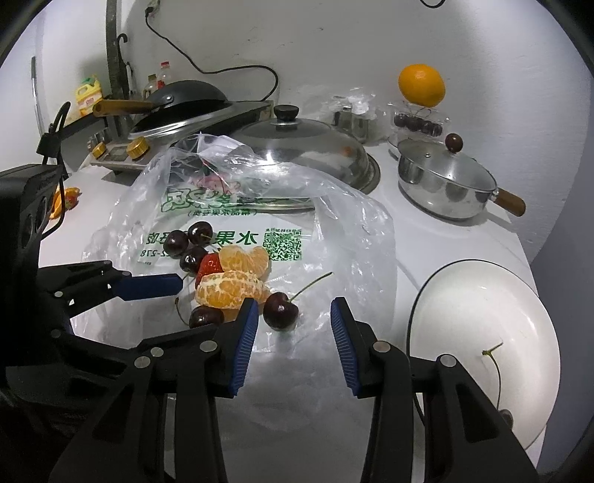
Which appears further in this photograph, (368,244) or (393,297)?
(368,244)

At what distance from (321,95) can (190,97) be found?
34.4 centimetres

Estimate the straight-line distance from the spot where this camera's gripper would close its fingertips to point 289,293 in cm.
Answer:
6.1

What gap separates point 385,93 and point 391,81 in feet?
0.124

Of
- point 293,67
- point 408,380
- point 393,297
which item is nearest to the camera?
point 408,380

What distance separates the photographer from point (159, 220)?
0.900 ft

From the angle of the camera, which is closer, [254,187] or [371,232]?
[371,232]

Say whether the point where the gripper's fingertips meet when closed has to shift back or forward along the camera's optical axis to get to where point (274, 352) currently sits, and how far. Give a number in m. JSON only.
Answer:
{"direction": "forward", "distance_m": 0.022}

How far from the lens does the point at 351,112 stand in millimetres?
405

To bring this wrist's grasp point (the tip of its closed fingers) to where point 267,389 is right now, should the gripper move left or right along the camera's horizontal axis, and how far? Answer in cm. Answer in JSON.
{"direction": "left", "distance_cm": 1.9}

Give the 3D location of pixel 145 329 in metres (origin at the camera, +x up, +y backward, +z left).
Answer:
(-0.075, -0.157, 0.129)

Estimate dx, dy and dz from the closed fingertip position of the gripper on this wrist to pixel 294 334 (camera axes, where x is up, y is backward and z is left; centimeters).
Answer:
(-3.2, -3.1, 0.0)

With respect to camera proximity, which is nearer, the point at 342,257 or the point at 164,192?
the point at 342,257

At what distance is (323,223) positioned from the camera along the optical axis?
22.1cm

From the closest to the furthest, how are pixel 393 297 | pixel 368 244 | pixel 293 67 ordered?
pixel 393 297, pixel 368 244, pixel 293 67

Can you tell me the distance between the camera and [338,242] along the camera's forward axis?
19.1 centimetres

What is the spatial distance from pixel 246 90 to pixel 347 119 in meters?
0.378

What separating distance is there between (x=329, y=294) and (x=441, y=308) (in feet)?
0.334

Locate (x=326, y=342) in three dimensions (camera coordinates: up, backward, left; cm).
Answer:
(-7.1, -15.1, -2.3)

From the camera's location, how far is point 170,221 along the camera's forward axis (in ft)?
0.899

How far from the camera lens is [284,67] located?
50.6 cm

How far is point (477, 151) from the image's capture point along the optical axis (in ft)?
1.357

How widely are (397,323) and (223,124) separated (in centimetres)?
44.6

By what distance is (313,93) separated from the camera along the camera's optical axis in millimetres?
530

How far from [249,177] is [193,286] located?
0.135 metres

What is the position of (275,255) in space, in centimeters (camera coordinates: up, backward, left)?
(-1.3, -22.7, 1.9)

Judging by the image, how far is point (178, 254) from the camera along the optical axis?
0.721 feet
